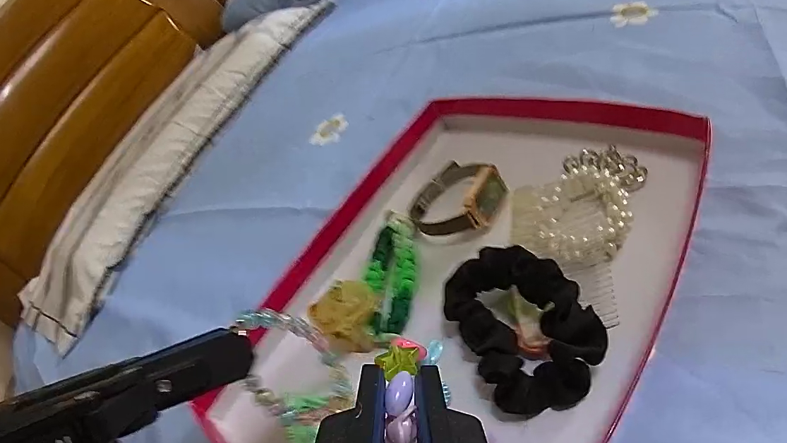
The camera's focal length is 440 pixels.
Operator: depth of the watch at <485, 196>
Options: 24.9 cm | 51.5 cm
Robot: 24.9 cm
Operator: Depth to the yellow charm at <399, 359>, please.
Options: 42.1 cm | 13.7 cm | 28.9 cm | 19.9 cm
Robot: 13.7 cm
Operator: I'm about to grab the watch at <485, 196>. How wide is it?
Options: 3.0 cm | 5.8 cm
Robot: 5.8 cm
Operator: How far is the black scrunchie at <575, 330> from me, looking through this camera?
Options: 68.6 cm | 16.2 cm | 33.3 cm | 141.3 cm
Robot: 16.2 cm
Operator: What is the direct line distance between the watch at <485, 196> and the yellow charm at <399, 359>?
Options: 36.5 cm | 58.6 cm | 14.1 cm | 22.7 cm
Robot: 14.1 cm
